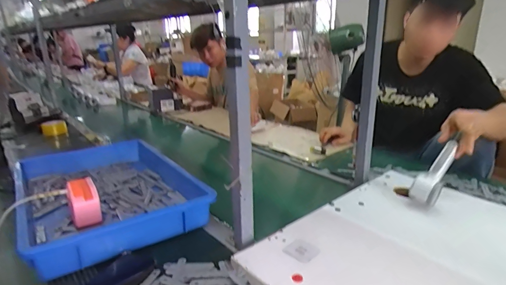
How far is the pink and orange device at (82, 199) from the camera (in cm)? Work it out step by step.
Edge pixels: (79, 178), (89, 226)
Physical size ≈ 11.4 cm
Apparent size = √((89 - 79)² + (226 - 178)²) = 49 px
Focal length ≈ 320 px
Distance from the camera = focal length × physical size / apparent size = 320 × 11.4 / 49 = 74.4 cm
